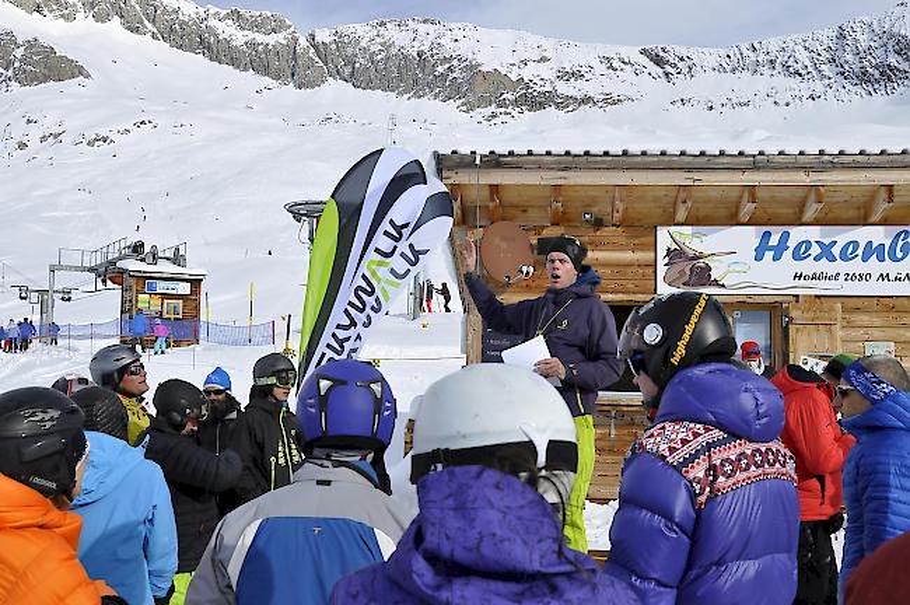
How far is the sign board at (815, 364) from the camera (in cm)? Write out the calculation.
Endpoints: (799, 358), (827, 362)
Physical size ≈ 34.2 cm
Apparent size = sqrt((827 - 799)^2 + (362 - 358)^2) = 28 px
Focal length ≈ 790 px
Distance = focal length * physical size / apparent size = 790 * 34.2 / 28 = 964.9 cm
